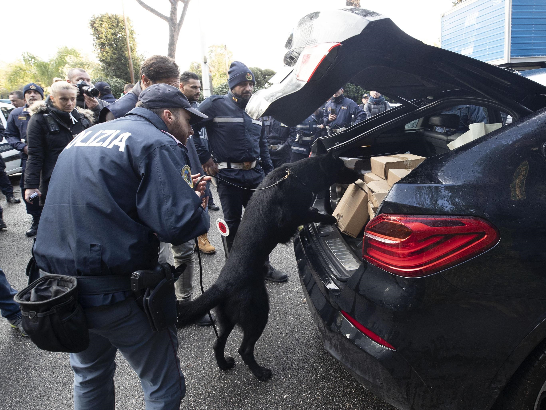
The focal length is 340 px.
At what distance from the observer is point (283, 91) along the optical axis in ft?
5.51

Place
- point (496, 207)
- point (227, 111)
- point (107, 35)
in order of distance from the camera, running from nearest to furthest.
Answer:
point (496, 207) → point (227, 111) → point (107, 35)

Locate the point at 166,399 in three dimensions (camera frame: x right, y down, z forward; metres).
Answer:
(-0.51, 0.92, 1.63)

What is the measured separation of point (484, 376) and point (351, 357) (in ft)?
1.79

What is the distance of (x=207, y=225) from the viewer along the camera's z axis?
156 cm

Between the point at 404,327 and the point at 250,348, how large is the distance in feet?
3.88

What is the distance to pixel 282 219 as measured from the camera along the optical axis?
2.42m

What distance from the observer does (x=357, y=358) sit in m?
1.54

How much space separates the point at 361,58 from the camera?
1.71 metres

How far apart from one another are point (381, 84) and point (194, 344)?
2.41 metres

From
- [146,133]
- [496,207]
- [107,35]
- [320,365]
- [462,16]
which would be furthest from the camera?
[107,35]

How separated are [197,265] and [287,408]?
2360 mm

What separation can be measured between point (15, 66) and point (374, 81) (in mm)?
40544

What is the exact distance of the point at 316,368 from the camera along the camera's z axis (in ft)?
7.64

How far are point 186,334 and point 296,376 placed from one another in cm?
104

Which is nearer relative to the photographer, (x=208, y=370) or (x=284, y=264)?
(x=208, y=370)

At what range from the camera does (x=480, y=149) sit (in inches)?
55.0

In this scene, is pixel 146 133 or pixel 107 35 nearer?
pixel 146 133

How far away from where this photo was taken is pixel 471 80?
164cm

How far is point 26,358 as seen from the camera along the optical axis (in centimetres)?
269

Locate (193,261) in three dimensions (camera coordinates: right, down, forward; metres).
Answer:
(-0.91, 0.64, 3.92)

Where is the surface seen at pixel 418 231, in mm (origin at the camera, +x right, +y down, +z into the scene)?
(577, 105, 1338)
